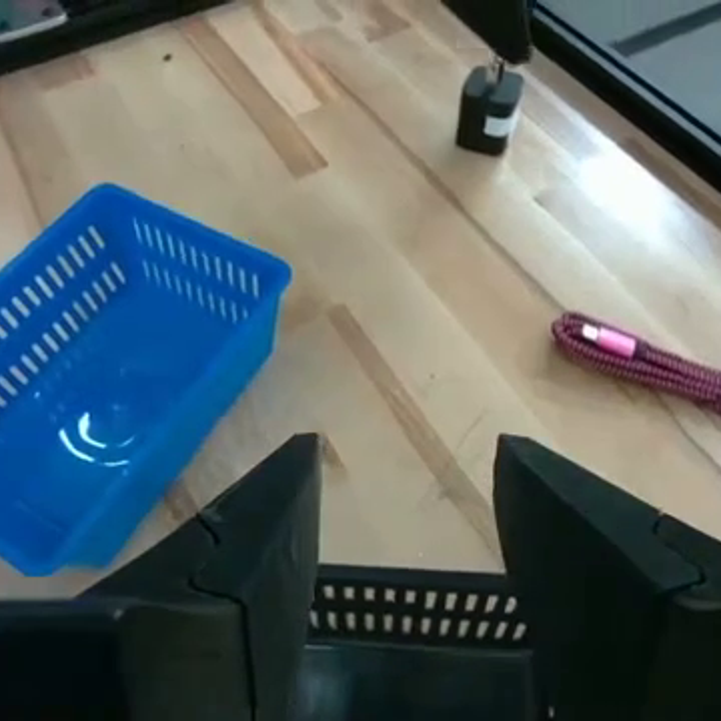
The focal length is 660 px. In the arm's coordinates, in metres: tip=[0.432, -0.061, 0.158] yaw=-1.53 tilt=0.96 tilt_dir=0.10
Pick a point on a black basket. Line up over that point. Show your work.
Black basket: at (421, 633)
Where the gripper would land: (418, 647)
Offset right in the image ≈ 0.002 m
Offset up in the image ≈ 0.004 m
Image right, in the arm's axes = (cos(yaw), sin(yaw)) = (cos(-1.53), sin(-1.53)) = (0.041, -0.999)
Image up, in the arm's axes = (-sin(yaw), cos(yaw)) = (0.999, 0.041)
Move = offset right × image right + offset up × image up = 0.002 × (0.041, -0.999) + 0.004 × (0.999, 0.041) = (0.004, -0.002) m
Goal = tip + move = (0.432, -0.061) + (0.004, -0.002) = (0.436, -0.063) m
Distance to move = √(0.004² + (-0.002)²) = 0.004 m
Lined up to begin with (within 0.02 m)? 0.004 < 0.02, so yes
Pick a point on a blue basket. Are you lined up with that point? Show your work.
Blue basket: at (37, 421)
Where the gripper would land: (418, 647)
Offset right in the image ≈ -0.173 m
Offset up in the image ≈ 0.098 m
Image right, in the arm's axes = (cos(yaw), sin(yaw)) = (cos(-1.53), sin(-1.53)) = (0.041, -0.999)
Image up, in the arm's axes = (-sin(yaw), cos(yaw)) = (0.999, 0.041)
Move = offset right × image right + offset up × image up = -0.173 × (0.041, -0.999) + 0.098 × (0.999, 0.041) = (0.091, 0.177) m
Goal = tip + move = (0.432, -0.061) + (0.091, 0.177) = (0.523, 0.116) m
Distance to move = √(0.091² + 0.177²) = 0.199 m
Lined up (within 0.02 m)? 0.199 ≥ 0.02, so no
